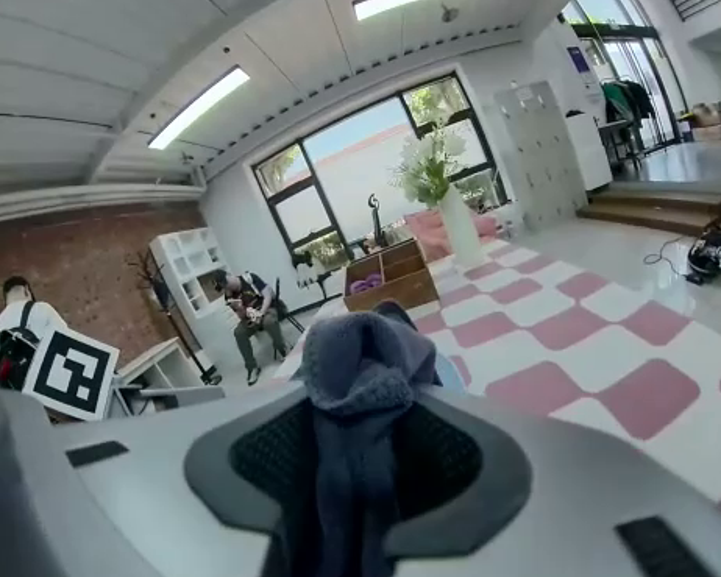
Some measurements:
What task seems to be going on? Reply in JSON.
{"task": "holding a dark blue-grey cloth in the gripper over a checkered table"}
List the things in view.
In view are a gripper, a dark cloth, a checkered tabletop, a wooden box with compartments, a white vase of flowers, white shelves, a coat stand, windows, a black and white marker, and two people.
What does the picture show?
A gripper holds a dark blue-grey cloth by a pink and white checkered table in a bright room with people in the background.
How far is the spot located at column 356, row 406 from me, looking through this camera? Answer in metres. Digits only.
0.08
